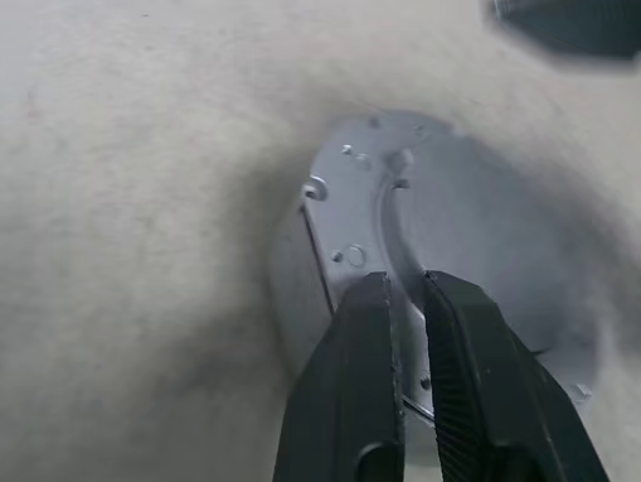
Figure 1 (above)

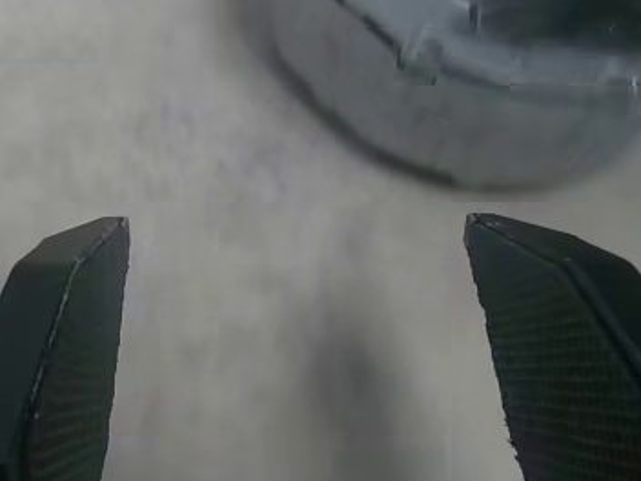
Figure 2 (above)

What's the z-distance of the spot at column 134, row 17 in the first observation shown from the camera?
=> around 157 mm
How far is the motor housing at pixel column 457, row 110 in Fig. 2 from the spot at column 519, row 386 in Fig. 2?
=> around 58 mm
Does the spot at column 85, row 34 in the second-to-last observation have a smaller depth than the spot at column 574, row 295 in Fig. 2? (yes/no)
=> no
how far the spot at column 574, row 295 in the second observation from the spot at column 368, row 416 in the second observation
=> around 49 mm
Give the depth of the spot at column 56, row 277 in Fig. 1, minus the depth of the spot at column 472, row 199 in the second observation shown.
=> -43 mm
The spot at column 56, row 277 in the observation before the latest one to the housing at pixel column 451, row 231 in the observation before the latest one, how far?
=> around 88 mm
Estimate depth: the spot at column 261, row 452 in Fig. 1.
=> around 106 mm
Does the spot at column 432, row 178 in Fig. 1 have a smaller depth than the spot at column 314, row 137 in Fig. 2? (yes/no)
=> yes
